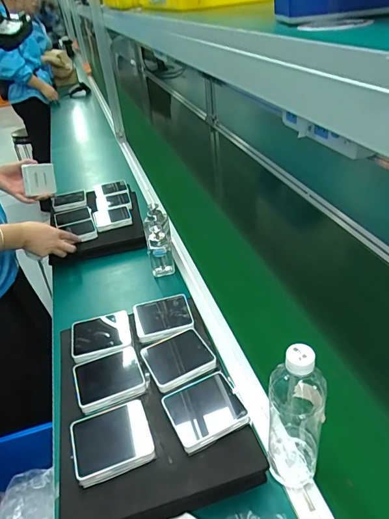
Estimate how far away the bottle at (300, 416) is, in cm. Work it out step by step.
Edges: (298, 342), (296, 489)
Actual size ≈ 17.9 cm
Apparent size = √((298 - 296)² + (489 - 342)²) = 147 px
Focal length ≈ 400 px
Distance from the camera = focal length · actual size / apparent size = 400 · 17.9 / 147 = 48.7 cm
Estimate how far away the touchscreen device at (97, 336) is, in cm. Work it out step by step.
Edges: (71, 344), (130, 329)
Actual size ≈ 10.5 cm
Apparent size = √((130 - 71)² + (344 - 329)²) = 61 px
Distance from the camera = focal length · actual size / apparent size = 400 · 10.5 / 61 = 68.9 cm
